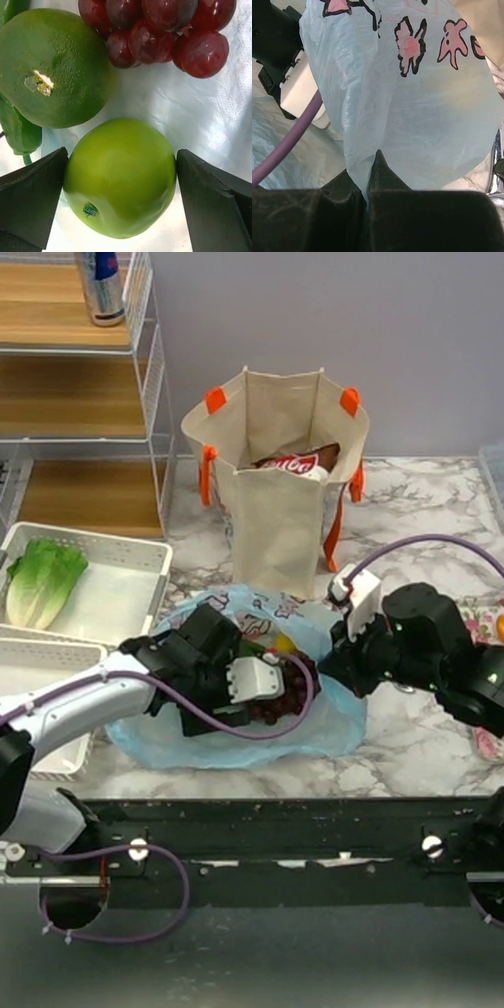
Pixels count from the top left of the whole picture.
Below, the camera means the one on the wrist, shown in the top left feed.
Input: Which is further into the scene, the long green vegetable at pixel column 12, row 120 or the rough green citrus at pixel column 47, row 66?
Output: long green vegetable
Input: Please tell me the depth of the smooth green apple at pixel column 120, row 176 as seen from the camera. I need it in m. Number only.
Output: 0.113
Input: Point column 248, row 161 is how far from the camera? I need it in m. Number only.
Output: 0.160
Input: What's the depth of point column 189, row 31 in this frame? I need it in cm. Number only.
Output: 8.8
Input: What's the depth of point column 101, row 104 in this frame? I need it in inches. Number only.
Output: 5.3
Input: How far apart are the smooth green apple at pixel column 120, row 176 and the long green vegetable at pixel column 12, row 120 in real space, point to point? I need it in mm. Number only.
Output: 109
